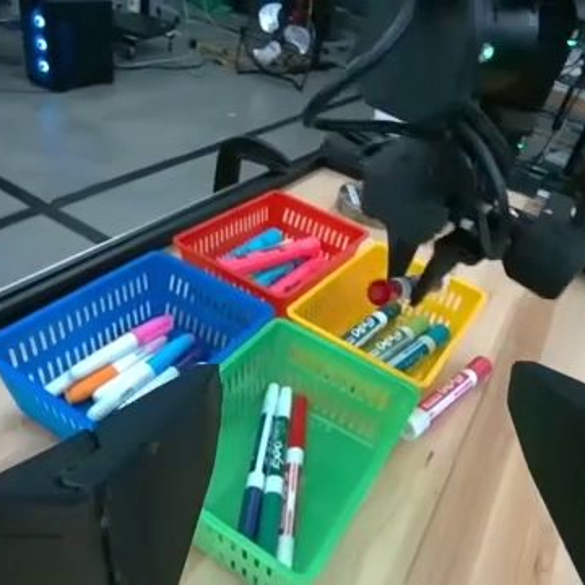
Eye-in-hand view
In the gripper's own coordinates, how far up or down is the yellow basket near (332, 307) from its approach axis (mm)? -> down: 105 millimeters
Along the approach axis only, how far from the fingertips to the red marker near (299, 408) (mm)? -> 224 millimeters
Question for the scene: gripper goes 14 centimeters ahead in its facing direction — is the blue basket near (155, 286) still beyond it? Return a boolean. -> true
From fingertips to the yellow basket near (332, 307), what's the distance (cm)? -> 33.8 centimeters
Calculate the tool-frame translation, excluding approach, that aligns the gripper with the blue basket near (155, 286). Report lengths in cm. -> left: 14.4 centimeters / down: 7.8 centimeters
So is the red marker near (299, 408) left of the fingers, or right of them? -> left
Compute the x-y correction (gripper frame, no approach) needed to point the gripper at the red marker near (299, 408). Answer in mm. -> left: 28 millimeters / down: 144 millimeters
